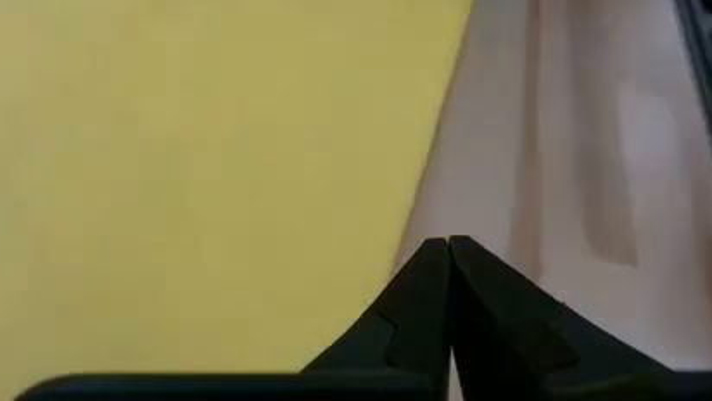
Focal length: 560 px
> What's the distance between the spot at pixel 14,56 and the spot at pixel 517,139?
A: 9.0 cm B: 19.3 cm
B
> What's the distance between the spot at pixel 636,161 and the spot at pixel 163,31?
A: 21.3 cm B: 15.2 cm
A
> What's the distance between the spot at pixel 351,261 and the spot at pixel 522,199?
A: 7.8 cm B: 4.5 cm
A
